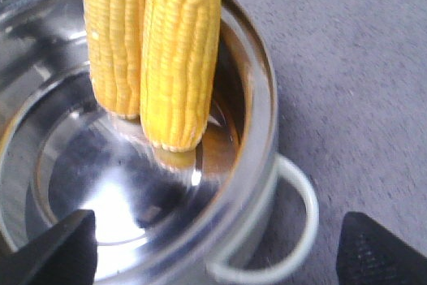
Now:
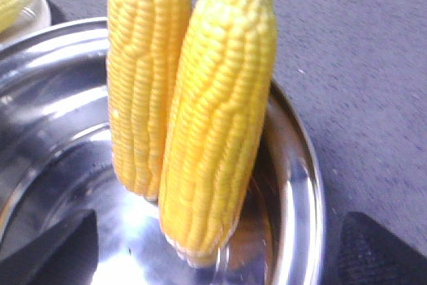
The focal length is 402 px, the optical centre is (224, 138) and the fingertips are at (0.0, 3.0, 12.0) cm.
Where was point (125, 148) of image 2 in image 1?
[106, 66]
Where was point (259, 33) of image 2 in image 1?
out of view
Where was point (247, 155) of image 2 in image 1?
[210, 47]
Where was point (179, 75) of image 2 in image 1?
out of view
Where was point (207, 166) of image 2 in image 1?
[181, 57]
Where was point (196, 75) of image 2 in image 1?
out of view
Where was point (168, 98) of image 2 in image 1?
[139, 13]
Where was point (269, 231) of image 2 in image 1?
[233, 126]
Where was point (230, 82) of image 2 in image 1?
out of view
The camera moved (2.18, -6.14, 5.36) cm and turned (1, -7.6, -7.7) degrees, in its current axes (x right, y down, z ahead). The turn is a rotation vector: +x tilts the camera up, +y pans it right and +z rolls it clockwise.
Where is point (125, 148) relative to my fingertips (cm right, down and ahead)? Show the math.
In image 1: (106, 66)
Lens distortion: small
Corrected for the turn = (106, 66) rotated by (-1, 7.6, 7.7) degrees = (172, 64)
Parallax in y = 64 − 148 = -84 px
Pixels from centre = 64 − 138 = -74 px
Depth = (focal length × move down − pixels from centre × move ahead) ÷ parallax = (402 × (-6.14) − (-74) × 5.36) ÷ (-84) = (-2468.28 − (-396.64)) ÷ (-84) = -2071.64 ÷ (-84) = 24.7 cm
Right of the camera = (x − centre x) × depth ÷ focal length = (125 − 224) × 24.7 ÷ 402 = -6.1 cm
Down from the camera = (y − centre y) × depth ÷ focal length = (148 − 138) × 24.7 ÷ 402 = 0.6 cm
Offset = (right, down, depth) − fingertips = (-6.1, 0.6, 24.7) − (0.0, 3.0, 12.0) = (-6.1, -2.4, 12.7) cm
Between the fingers? no
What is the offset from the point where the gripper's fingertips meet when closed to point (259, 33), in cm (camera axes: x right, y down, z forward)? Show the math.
In image 1: out of view, so can't triangulate
Depth by eye ≈ 16.9 cm
Right of the camera = (x − centre x) × depth ÷ focal length = (259 − 224) × 16.9 ÷ 402 = 1.5 cm
Down from the camera = (y − centre y) × depth ÷ focal length = (33 − 138) × 16.9 ÷ 402 = -4.4 cm
Offset = (right, down, depth) − fingertips = (1.5, -4.4, 16.9) − (0.0, 3.0, 12.0) = (1.5, -7.4, 4.9) cm
Between the fingers? no
